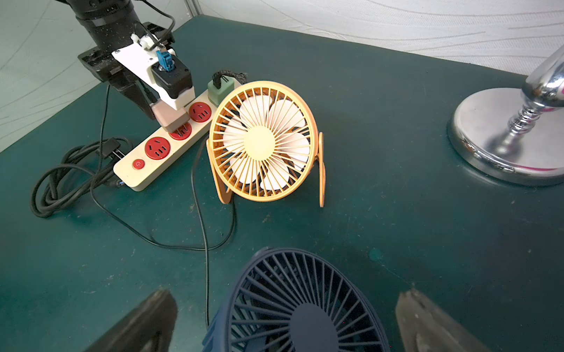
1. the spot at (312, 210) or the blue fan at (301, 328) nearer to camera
The blue fan at (301, 328) is closest.
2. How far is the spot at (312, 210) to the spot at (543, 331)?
approx 23.9 centimeters
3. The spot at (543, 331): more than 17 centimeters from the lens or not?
yes
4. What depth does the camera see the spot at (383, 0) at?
Its depth is about 44.3 centimeters.
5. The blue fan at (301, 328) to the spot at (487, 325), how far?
It comes to 19.5 centimeters.
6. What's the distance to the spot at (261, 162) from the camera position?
Roughly 28.8 centimeters from the viewpoint.
